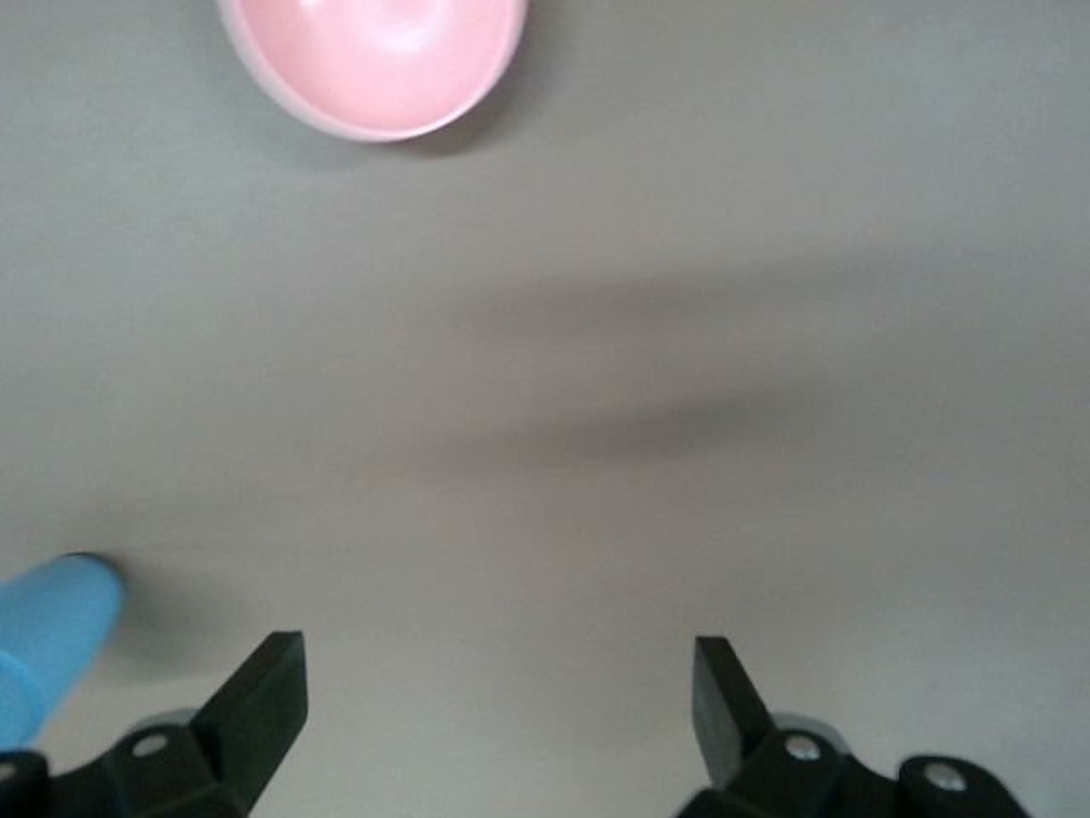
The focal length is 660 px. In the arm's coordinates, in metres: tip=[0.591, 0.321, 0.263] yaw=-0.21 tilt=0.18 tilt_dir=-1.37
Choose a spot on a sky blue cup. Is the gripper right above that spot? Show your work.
Sky blue cup: pixel (62, 605)
Spot straight below the gripper: (497, 391)
Offset right in the image ≈ -0.259 m
Offset up in the image ≈ -0.107 m
Image right, in the arm's axes = (cos(yaw), sin(yaw)) = (cos(-0.21), sin(-0.21)) = (0.978, -0.208)
Image up, in the arm's axes = (-sin(yaw), cos(yaw)) = (0.208, 0.978)
Move = offset right · image right + offset up · image up = -0.259 · (0.978, -0.208) + (-0.107) · (0.208, 0.978) = (-0.276, -0.051) m
New position = tip + move = (0.591, 0.321) + (-0.276, -0.051) = (0.315, 0.270) m
Length of the move = √((-0.276)² + (-0.051)²) = 0.281 m
Lined up (within 0.02 m)? 0.281 ≥ 0.02, so no
